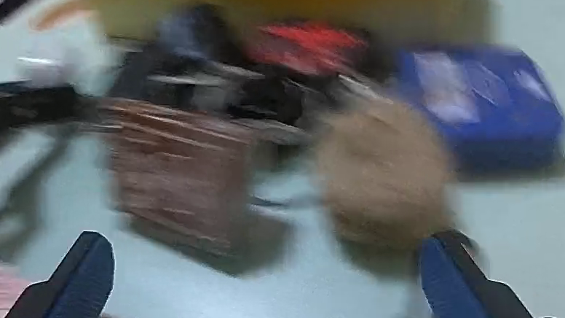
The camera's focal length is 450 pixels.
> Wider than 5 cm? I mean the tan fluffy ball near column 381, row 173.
no
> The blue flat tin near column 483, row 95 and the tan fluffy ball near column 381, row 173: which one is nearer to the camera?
the tan fluffy ball
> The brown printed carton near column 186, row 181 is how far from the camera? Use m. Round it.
0.14 m
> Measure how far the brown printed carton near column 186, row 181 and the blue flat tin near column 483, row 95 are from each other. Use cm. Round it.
12 cm
